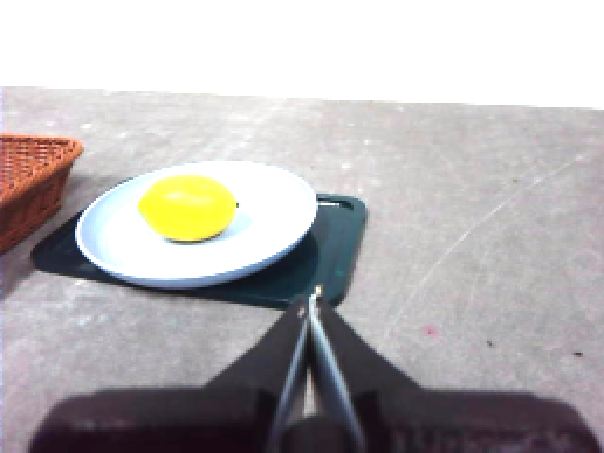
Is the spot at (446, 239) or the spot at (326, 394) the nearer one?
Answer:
The spot at (326, 394), by the look of it.
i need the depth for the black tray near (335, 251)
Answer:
It's 355 mm away.
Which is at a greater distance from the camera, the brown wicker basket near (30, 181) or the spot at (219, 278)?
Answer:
The brown wicker basket near (30, 181).
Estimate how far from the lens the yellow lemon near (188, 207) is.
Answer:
The yellow lemon near (188, 207) sits about 334 mm away.
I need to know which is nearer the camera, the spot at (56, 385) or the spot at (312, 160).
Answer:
The spot at (56, 385), by the look of it.
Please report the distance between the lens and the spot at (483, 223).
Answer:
The spot at (483, 223) sits about 395 mm away.
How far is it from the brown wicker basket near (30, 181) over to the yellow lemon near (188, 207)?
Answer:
Roughly 139 mm in a straight line.
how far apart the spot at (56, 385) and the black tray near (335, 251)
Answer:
Approximately 213 mm.
